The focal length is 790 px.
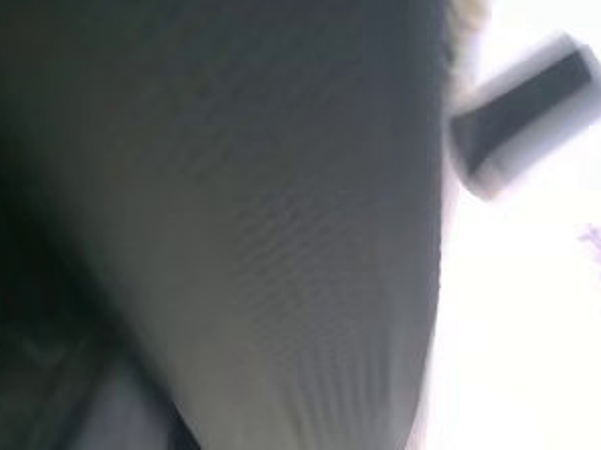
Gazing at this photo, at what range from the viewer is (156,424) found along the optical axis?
0.07 metres

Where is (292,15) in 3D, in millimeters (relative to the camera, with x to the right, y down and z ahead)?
(0, -15, 58)

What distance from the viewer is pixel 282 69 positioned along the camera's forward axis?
6.1 cm

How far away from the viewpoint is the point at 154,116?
6.2cm

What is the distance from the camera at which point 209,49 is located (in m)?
0.06

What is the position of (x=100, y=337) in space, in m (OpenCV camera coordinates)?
(-0.017, 0.010, 0.070)

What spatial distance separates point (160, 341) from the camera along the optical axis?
0.229 ft

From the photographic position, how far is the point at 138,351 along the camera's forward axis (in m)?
0.07

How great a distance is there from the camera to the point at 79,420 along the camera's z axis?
0.206 ft

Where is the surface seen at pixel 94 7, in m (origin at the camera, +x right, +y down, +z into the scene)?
(-0.014, -0.015, 0.057)

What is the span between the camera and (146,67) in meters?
0.06

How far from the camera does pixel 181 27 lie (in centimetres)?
5.8
